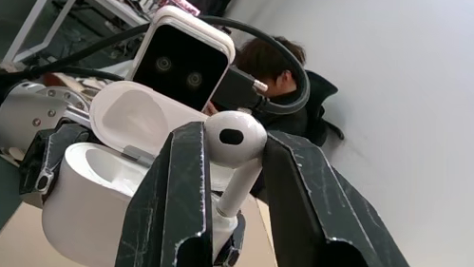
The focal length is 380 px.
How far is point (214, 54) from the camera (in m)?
0.184
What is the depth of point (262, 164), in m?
0.102
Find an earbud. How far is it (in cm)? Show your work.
Position in the image: (236, 136)
Endpoints: (233, 111), (240, 166)
Size in the image = sqrt((240 - 233)^2 + (166 - 111)^2) = 55 px
Physical size: about 1.5 cm
Depth = focal length * physical size / size in the image = 380 * 1.5 / 55 = 10.4 cm
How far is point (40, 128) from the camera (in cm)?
24.9
